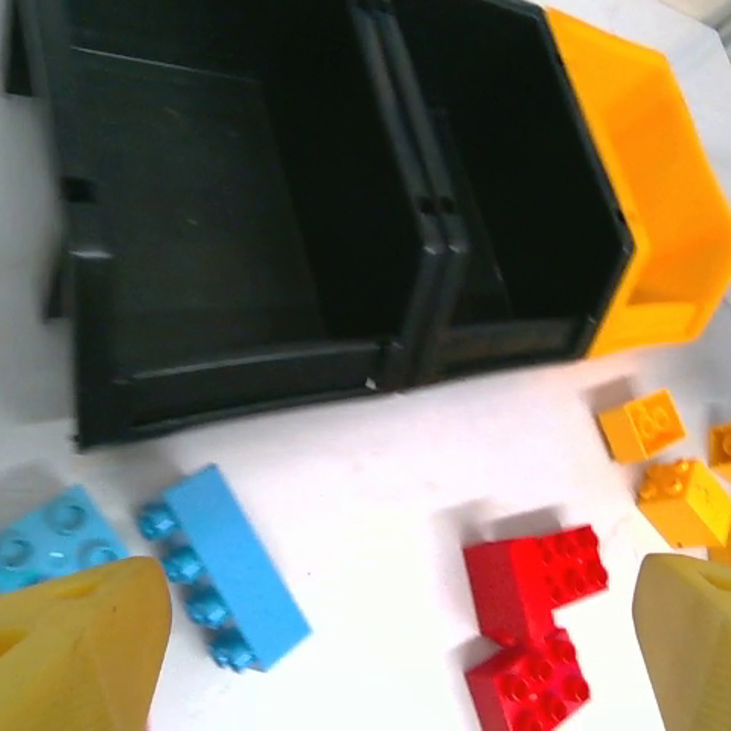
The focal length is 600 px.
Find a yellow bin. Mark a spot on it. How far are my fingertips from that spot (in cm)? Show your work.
Where the fingertips would meet: at (400, 587), depth ≈ 9.4 cm
Yellow bin: at (664, 198), depth ≈ 38.1 cm
Ahead = object depth − fingertip depth = 38.1 − 9.4 = 28.7 cm
Right of the fingertips ≈ 17.4 cm
Down from the fingertips ≈ -14.1 cm
Total distance = √(ahead² + right² + down²) = √(28.7² + 17.4² + (-14.1)²) = 36.4 cm
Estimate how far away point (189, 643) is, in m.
0.199
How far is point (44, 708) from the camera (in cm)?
6.4
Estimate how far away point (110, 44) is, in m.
0.246
